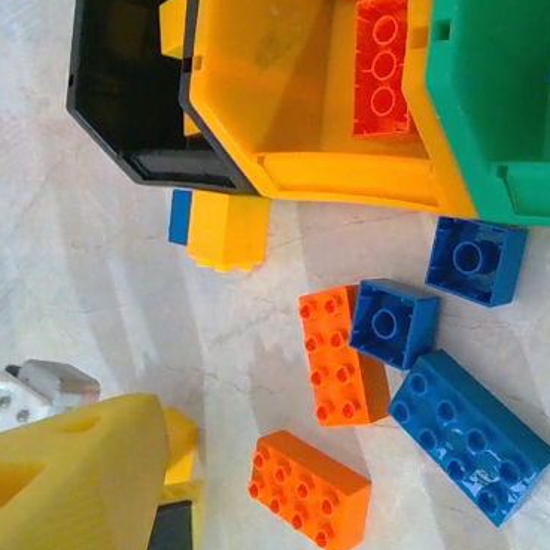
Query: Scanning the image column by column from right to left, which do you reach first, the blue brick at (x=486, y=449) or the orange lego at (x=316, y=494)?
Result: the blue brick
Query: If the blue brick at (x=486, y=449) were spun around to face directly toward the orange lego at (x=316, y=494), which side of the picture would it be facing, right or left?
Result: left
